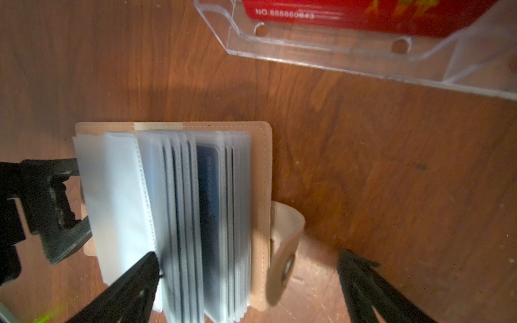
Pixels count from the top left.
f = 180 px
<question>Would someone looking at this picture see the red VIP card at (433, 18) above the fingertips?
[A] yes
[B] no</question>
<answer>A</answer>
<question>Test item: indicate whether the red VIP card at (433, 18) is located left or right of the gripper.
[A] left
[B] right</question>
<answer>B</answer>
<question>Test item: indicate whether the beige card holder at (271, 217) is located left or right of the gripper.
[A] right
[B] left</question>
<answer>A</answer>
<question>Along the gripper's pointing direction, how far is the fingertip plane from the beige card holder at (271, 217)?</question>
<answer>1.3 centimetres</answer>
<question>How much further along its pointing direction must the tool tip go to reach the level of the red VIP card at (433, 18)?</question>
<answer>1.5 centimetres</answer>
